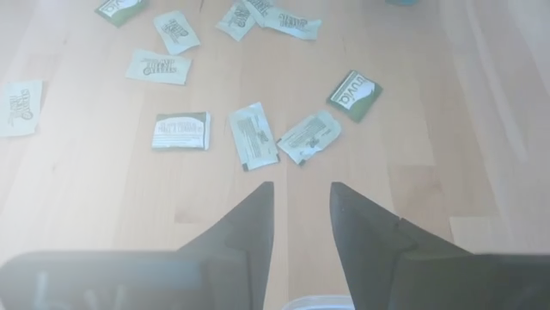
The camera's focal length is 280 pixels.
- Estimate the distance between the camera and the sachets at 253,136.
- 26.2cm.
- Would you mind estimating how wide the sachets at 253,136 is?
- 3.5cm.
